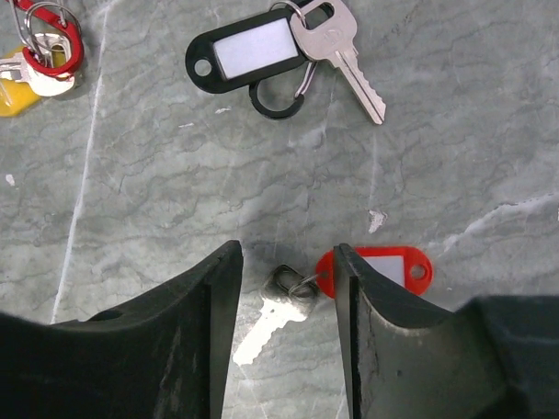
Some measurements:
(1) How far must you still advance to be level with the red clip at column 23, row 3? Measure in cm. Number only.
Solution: 6.9
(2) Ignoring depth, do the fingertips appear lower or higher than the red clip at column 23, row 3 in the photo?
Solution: lower
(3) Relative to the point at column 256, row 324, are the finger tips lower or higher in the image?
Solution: higher
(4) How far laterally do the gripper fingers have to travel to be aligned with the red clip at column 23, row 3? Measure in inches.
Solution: left by 4.2
